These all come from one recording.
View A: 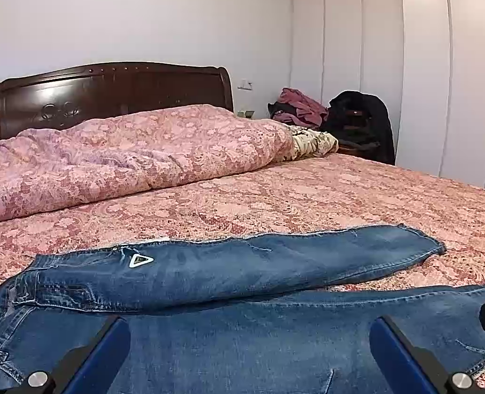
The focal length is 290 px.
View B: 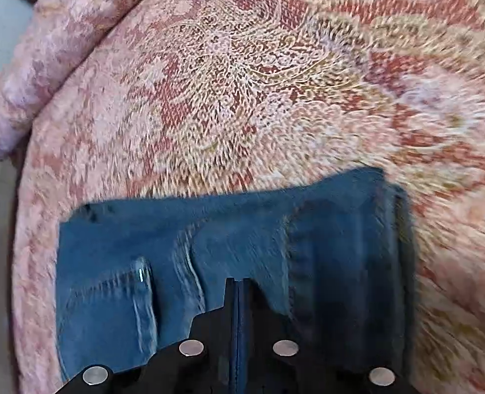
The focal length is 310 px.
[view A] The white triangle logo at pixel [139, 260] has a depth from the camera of 44.3 cm.
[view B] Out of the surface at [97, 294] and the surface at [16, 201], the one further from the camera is the surface at [16, 201].
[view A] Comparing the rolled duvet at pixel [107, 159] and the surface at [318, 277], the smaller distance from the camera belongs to the surface at [318, 277].
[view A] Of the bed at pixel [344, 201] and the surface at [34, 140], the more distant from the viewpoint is the surface at [34, 140].
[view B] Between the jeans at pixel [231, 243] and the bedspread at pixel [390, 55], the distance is 14.2 cm.
